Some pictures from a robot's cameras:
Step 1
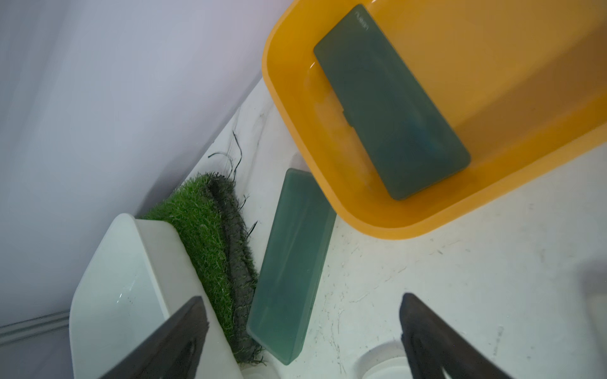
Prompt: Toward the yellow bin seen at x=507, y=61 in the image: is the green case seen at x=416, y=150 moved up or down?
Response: Up

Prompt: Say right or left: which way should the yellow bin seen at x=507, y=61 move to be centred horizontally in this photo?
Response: Left

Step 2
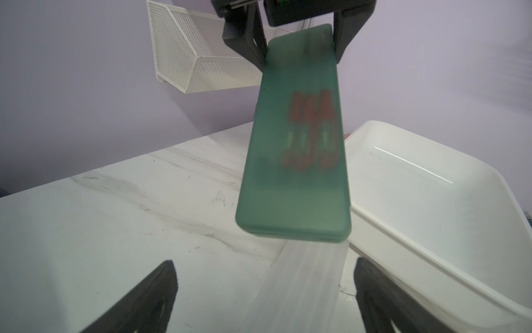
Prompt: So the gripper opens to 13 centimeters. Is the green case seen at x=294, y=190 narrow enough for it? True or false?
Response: True

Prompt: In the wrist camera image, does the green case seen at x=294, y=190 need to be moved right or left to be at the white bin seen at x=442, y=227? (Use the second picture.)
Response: Right

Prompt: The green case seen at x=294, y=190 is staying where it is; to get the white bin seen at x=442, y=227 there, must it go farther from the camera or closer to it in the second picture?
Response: Closer

